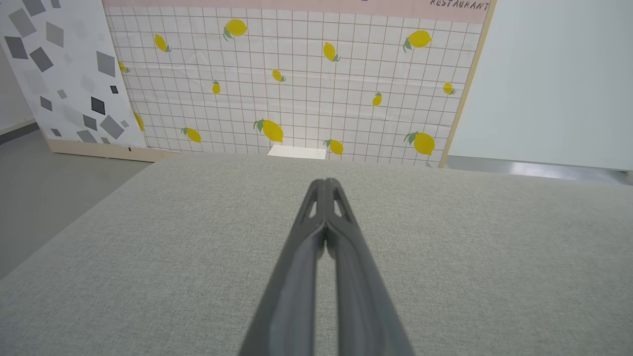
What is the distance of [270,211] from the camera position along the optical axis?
312mm

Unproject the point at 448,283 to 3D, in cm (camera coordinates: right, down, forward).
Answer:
(12.8, 11.1, 22.8)

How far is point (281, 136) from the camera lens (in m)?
0.979

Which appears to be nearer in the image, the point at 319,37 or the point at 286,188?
the point at 286,188

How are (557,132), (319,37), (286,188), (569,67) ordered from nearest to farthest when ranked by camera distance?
1. (286,188)
2. (319,37)
3. (569,67)
4. (557,132)

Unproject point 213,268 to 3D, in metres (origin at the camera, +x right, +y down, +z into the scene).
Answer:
(-0.101, 0.100, 0.238)

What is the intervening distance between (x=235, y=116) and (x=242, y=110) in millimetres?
42

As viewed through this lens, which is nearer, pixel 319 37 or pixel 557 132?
pixel 319 37

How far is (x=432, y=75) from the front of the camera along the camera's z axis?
2.650 ft

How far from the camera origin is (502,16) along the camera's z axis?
84.8cm

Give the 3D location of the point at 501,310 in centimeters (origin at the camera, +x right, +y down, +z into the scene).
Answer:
(16.6, 12.7, 20.5)

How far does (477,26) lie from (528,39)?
344mm

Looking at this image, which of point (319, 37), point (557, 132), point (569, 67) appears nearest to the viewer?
point (319, 37)

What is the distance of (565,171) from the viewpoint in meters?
1.119

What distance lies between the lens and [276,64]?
0.839 m

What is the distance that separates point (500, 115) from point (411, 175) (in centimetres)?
91.4

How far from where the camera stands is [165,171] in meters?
0.414

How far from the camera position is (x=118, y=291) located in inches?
8.47

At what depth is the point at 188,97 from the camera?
36.67 inches

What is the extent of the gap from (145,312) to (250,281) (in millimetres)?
90

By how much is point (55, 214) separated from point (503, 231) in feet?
4.395

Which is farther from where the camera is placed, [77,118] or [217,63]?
[77,118]

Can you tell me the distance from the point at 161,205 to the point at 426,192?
1.250ft
